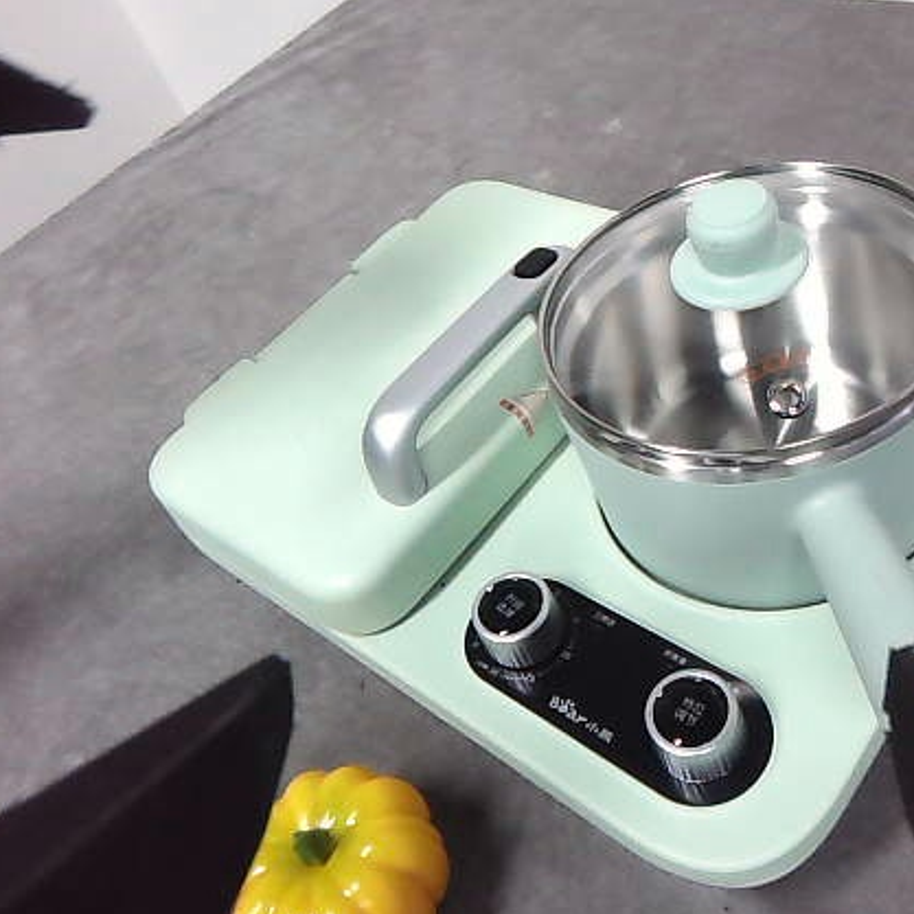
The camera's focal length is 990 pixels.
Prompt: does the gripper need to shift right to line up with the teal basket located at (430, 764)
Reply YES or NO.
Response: I don't see a teal basket.

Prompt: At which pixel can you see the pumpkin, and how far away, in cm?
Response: (343, 875), 35.7 centimeters

